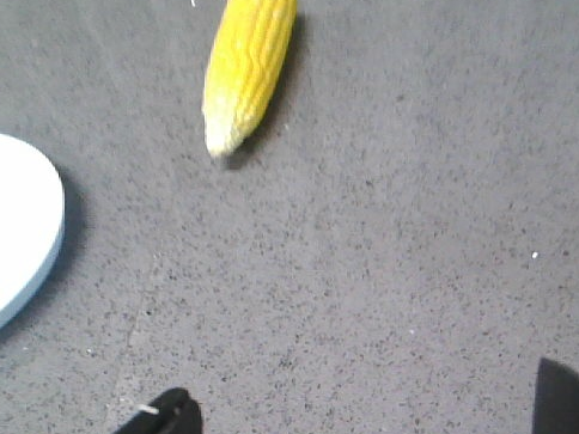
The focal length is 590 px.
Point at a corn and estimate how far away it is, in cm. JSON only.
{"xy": [248, 54], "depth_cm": 39.6}
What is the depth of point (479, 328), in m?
0.307
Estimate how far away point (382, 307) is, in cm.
31.6
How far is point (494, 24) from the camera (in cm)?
47.4
